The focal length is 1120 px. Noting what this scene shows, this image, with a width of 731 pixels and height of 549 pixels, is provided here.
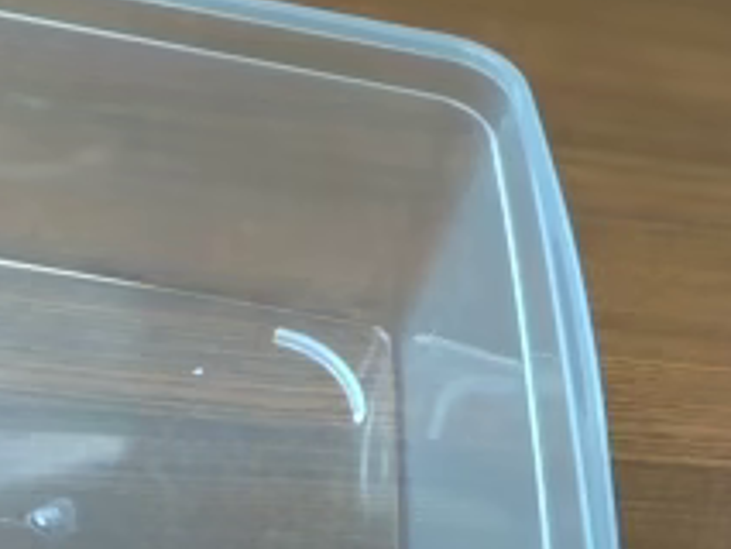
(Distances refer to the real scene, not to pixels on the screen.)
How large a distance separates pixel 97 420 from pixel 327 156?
0.303 ft

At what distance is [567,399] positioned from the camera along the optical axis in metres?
0.204

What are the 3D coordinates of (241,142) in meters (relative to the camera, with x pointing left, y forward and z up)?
(0.033, 0.299, 0.036)

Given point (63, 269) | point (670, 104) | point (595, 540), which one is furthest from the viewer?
point (670, 104)

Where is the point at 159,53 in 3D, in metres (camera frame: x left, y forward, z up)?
(0.052, 0.277, 0.056)

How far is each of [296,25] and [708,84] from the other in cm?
28.7

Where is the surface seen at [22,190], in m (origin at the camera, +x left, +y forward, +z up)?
(0.097, 0.315, 0.024)

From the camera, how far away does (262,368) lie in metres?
0.322

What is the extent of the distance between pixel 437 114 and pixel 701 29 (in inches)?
11.87

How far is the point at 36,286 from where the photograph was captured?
32.6cm

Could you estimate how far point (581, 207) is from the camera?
1.347ft

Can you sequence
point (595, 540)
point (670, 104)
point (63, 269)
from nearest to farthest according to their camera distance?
1. point (595, 540)
2. point (63, 269)
3. point (670, 104)

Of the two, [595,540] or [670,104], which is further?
[670,104]

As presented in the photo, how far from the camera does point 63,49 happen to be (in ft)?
0.916

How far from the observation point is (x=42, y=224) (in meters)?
0.325

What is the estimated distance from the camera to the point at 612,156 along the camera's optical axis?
44.0 cm

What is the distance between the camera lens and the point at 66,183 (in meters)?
0.313

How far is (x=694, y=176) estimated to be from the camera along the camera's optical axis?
0.441m

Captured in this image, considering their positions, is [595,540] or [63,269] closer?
[595,540]

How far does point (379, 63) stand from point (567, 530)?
0.426 ft

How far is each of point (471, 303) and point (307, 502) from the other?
68 millimetres

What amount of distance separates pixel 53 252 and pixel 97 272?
0.048ft
